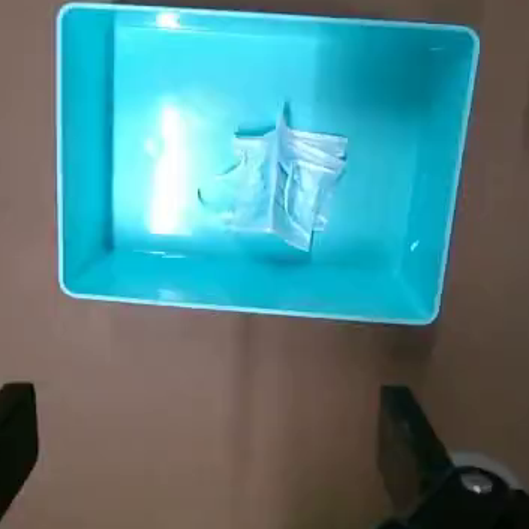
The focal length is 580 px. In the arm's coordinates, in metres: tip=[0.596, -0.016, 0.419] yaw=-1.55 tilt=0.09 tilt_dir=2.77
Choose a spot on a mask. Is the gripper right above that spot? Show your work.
Mask: pixel (277, 183)
Where the gripper would land: (255, 169)
Error right in the picture ≈ 0.022 m
Error up in the picture ≈ -0.013 m
Picture right, in the arm's axes = (cos(yaw), sin(yaw)) = (cos(-1.55), sin(-1.55)) = (0.021, -1.000)
Picture up, in the arm's axes = (-sin(yaw), cos(yaw)) = (1.000, 0.021)
Move = error right · picture right + error up · picture up = 0.022 · (0.021, -1.000) + (-0.013) · (1.000, 0.021) = (-0.013, -0.022) m
Goal = tip + move = (0.596, -0.016) + (-0.013, -0.022) = (0.583, -0.038) m
Length of the move = √((-0.013)² + (-0.022)²) = 0.026 m
Lined up (within 0.02 m)? 0.026 ≥ 0.02, so no
